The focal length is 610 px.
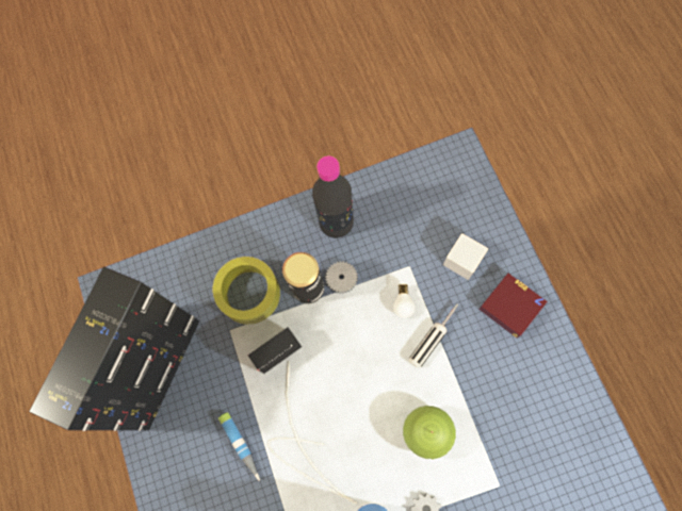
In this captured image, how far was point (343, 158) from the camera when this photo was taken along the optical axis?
2011 mm

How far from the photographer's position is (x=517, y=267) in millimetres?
1021

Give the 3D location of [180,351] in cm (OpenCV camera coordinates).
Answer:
(-26.0, 15.6, 97.8)

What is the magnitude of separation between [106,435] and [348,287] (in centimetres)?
116.9

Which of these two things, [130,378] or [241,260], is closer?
[130,378]

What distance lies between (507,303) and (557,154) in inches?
45.70

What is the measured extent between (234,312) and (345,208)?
0.244 m

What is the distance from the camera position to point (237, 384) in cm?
98.5

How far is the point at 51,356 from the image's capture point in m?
1.866

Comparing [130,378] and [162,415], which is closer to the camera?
[130,378]

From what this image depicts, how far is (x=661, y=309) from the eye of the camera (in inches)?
72.30

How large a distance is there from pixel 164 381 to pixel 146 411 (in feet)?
0.176

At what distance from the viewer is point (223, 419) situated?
953mm

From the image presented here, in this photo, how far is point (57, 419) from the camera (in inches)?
27.68

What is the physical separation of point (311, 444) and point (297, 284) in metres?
0.262

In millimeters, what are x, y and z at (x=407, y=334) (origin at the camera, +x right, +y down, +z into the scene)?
(107, 128, 997)

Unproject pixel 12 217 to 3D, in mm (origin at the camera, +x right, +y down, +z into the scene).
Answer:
(-1110, -128, 2002)

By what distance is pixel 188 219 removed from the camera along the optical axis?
1.974m

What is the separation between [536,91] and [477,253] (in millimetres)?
1266

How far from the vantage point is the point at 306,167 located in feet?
6.584
